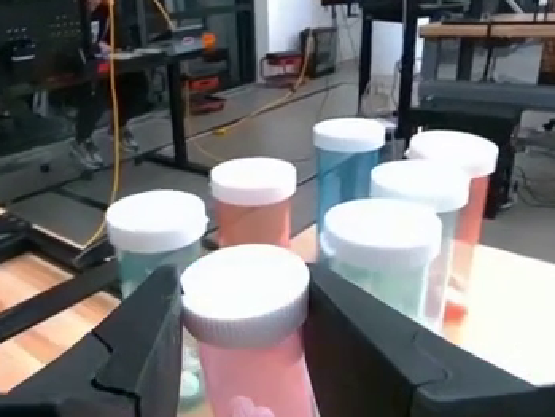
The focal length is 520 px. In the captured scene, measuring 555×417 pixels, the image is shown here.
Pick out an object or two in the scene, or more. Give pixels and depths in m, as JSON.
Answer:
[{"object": "pink bottle", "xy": [253, 387], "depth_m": 0.096}, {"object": "shelf bottles", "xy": [376, 236], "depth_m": 0.128}]

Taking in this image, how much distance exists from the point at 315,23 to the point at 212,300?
5.65 metres

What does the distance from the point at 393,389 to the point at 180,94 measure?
323.7cm

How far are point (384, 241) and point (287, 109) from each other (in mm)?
4516

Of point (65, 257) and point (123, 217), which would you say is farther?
point (65, 257)

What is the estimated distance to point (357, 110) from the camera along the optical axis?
416.6cm

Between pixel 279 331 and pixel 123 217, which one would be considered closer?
pixel 279 331

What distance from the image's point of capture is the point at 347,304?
8.7 centimetres

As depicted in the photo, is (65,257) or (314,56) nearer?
(65,257)

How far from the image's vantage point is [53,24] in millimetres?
2071

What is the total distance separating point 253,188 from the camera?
0.512 ft

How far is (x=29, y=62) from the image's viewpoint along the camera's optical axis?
2.00m

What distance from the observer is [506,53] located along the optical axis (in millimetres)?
3165

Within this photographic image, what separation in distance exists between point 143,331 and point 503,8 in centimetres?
345.8

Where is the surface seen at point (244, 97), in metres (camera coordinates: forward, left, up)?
(4.896, 0.330, 1.048)

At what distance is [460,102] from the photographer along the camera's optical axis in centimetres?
271.1

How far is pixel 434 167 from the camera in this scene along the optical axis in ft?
0.53

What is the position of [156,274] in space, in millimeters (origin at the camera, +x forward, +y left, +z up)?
(98, 24, -13)
